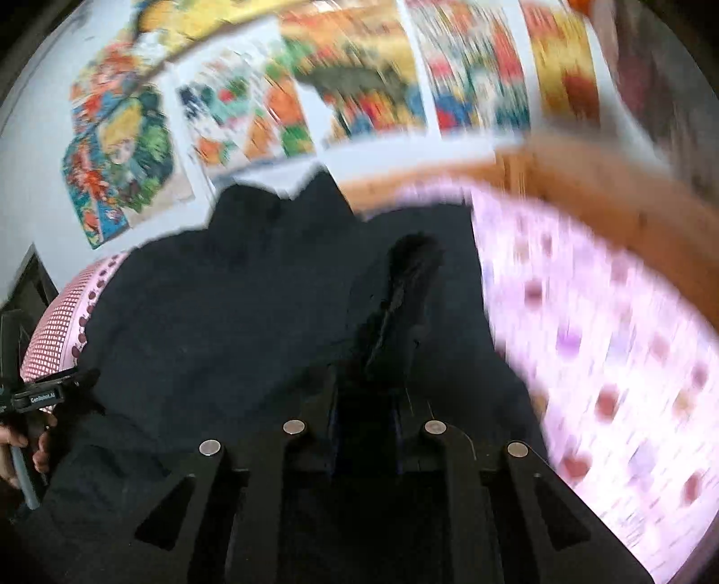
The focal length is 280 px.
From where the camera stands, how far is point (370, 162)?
555 mm

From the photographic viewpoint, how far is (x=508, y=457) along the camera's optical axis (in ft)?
0.203

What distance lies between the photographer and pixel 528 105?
0.453 meters

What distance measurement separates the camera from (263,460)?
0.061 m

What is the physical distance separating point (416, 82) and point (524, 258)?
0.448 metres

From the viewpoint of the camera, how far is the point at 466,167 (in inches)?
19.96

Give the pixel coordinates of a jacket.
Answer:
(400, 306)

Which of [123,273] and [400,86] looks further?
[400,86]

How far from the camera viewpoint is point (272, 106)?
1.502 ft

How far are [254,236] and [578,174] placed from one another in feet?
1.814

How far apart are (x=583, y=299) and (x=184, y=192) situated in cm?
76.7

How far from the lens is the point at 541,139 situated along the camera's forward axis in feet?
1.388

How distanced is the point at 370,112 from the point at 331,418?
586 mm

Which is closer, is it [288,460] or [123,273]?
[288,460]

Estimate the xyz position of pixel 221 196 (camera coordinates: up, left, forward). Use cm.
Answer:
(15.4, 20.3, 35.5)

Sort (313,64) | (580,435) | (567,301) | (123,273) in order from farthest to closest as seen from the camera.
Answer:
1. (313,64)
2. (123,273)
3. (567,301)
4. (580,435)

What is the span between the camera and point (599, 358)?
0.154m

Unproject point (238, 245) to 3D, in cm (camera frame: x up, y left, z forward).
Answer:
(8.0, 17.4, 36.8)
